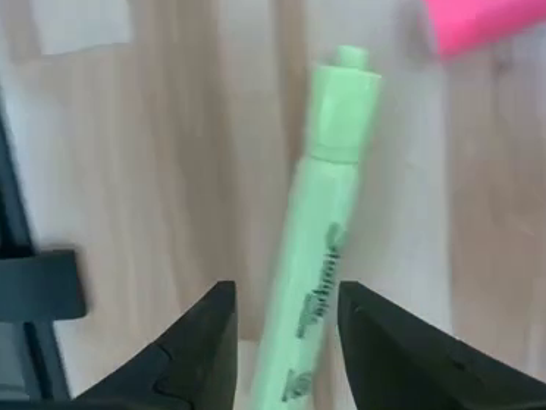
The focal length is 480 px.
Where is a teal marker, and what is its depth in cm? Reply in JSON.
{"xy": [326, 178], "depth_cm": 12.2}
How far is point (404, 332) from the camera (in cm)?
7.7
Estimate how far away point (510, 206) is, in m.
0.127
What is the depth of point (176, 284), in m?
0.160
